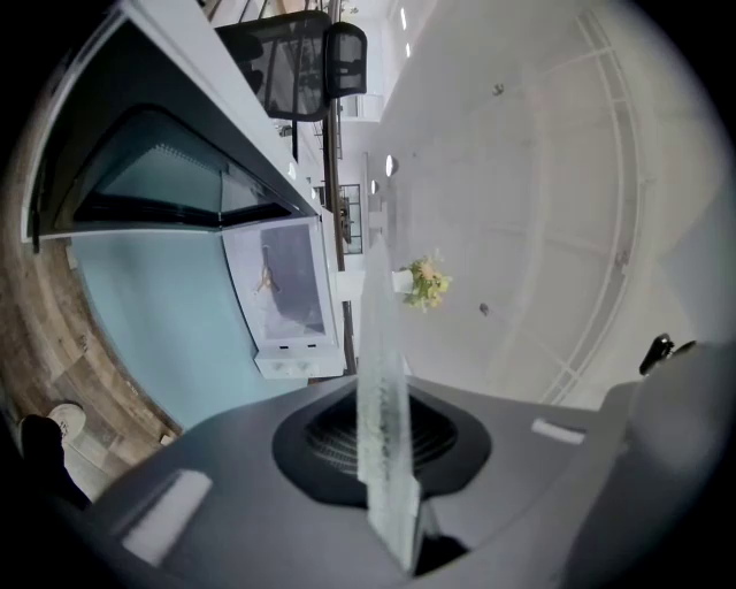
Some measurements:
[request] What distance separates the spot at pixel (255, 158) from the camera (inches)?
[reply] approx. 3.5 in
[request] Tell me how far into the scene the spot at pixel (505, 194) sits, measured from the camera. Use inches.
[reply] approx. 82.5 in
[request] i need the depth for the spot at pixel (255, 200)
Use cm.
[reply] approx. 21.6 cm
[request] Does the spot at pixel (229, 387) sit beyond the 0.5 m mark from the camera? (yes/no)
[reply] no
